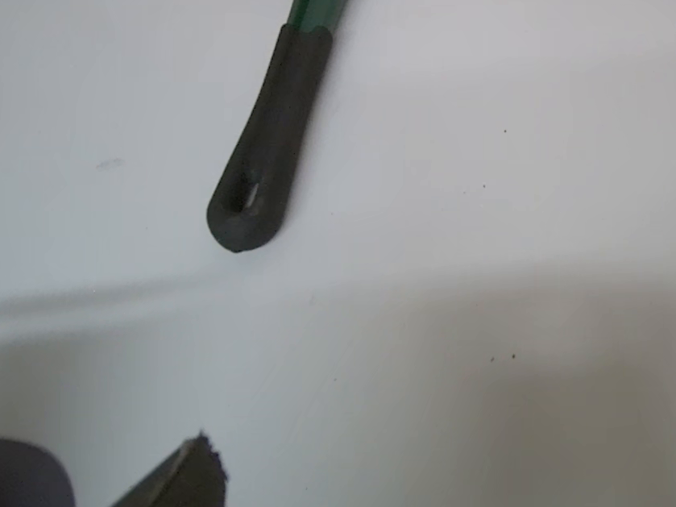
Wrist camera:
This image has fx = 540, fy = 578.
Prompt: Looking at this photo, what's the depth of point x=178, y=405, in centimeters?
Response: 21.1 centimeters, roughly.

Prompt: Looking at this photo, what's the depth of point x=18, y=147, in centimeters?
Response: 28.8 centimeters, roughly.

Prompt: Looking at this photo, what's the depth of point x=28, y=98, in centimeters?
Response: 30.4 centimeters, roughly.

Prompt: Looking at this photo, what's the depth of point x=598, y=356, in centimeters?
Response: 17.7 centimeters, roughly.

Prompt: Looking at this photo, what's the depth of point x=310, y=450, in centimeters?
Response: 19.2 centimeters, roughly.

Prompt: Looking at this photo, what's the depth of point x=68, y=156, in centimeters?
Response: 27.8 centimeters, roughly.

